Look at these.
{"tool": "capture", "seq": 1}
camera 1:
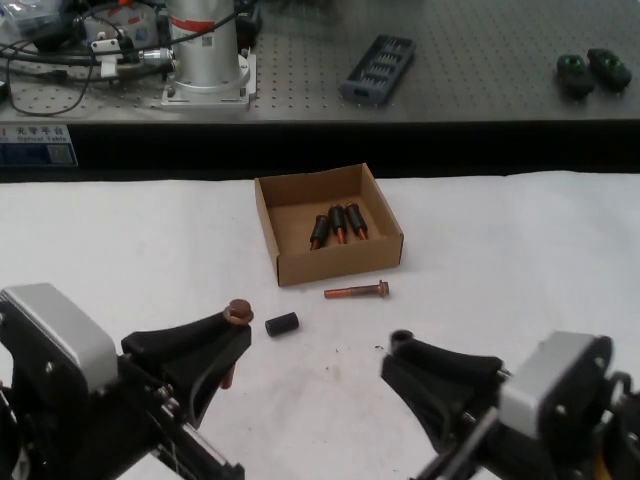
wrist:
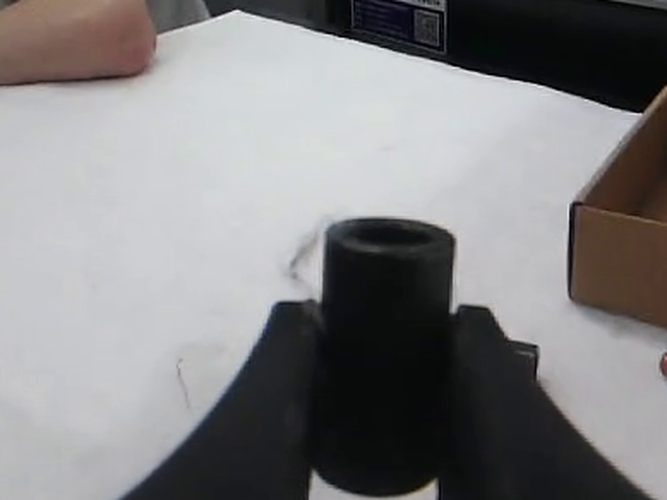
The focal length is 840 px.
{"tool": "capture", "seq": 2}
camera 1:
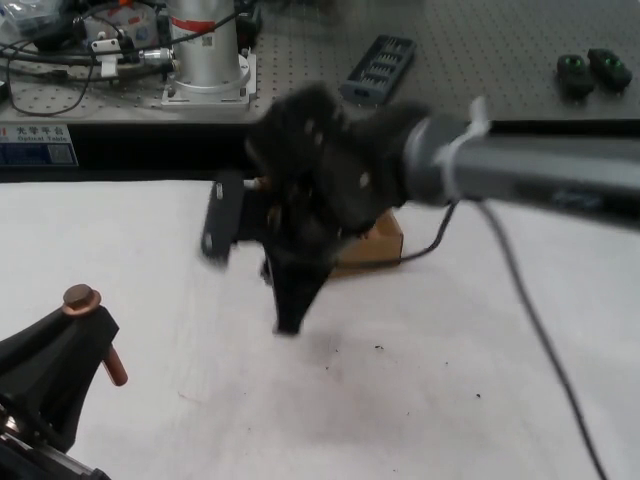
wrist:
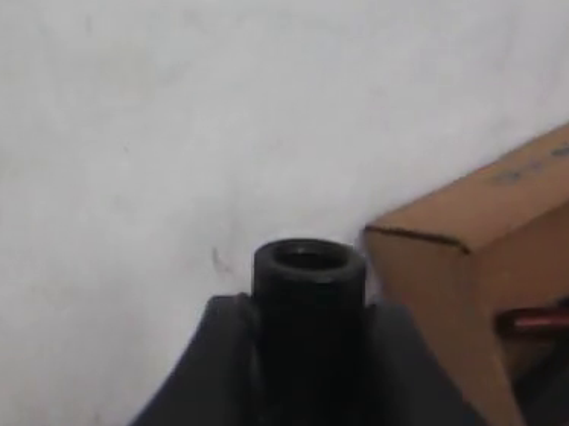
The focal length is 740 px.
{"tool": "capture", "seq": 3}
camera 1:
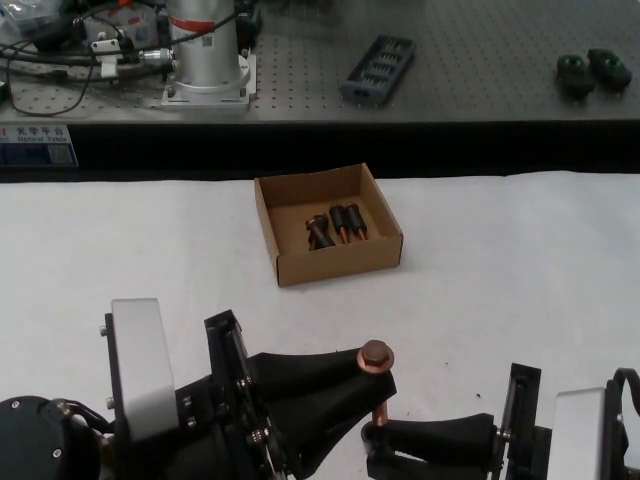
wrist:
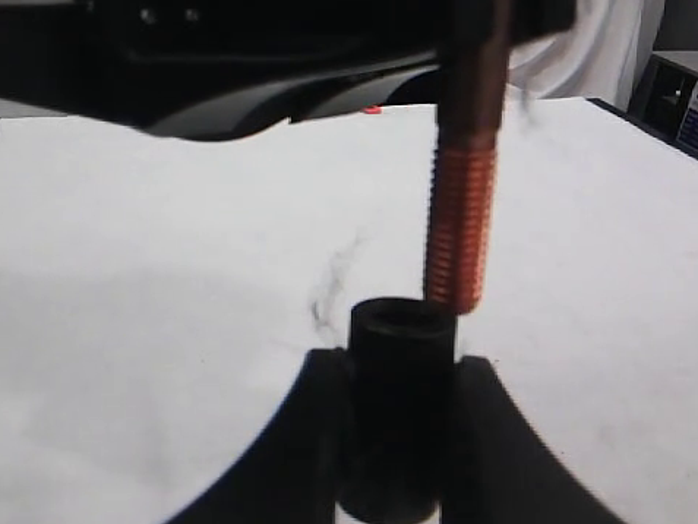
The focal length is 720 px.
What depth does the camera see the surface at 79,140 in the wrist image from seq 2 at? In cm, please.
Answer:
Around 18.7 cm.
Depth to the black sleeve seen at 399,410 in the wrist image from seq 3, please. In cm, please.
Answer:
10.7 cm.
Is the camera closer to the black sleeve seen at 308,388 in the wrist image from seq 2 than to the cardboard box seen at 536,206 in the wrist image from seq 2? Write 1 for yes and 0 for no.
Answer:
1
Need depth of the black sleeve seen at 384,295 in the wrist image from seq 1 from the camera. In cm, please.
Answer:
Its depth is about 10.0 cm.
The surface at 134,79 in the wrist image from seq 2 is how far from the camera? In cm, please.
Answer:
Depth: 18.9 cm.
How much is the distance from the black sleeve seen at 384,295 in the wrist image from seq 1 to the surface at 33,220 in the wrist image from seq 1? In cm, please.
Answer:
That's roughly 39.9 cm.
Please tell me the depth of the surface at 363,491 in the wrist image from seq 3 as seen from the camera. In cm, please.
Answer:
Somewhere near 11.2 cm.
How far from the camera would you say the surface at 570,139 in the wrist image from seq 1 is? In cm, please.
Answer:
Looks like 49.5 cm.
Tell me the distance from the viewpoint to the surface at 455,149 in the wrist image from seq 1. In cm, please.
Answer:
Estimated at 49.5 cm.
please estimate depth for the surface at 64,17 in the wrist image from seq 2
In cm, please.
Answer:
About 18.0 cm from the camera.
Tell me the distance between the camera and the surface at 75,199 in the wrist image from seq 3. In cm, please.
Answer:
About 50.4 cm from the camera.
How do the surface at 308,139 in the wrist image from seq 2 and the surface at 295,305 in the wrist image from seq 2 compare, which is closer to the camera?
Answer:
The nearer one is the surface at 295,305 in the wrist image from seq 2.
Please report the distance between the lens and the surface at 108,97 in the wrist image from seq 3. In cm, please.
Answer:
12.4 cm.
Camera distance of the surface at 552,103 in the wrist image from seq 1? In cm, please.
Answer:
Estimated at 54.2 cm.
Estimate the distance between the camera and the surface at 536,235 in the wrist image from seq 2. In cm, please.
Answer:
24.4 cm from the camera.
